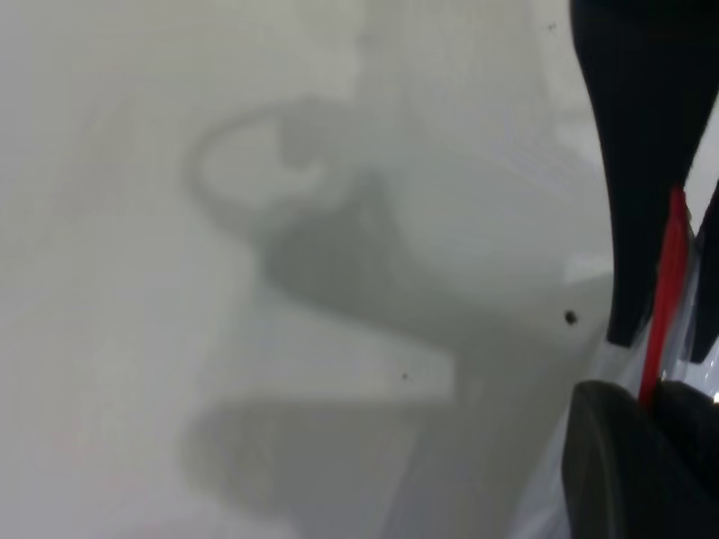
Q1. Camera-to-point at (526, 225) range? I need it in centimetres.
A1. 24.3cm

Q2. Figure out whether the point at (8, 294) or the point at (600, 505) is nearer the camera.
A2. the point at (600, 505)

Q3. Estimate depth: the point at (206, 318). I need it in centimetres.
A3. 22.5cm

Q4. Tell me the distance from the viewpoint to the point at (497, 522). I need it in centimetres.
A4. 21.6cm

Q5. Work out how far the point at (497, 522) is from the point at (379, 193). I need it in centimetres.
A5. 11.5cm

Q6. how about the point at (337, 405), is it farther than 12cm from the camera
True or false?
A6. true

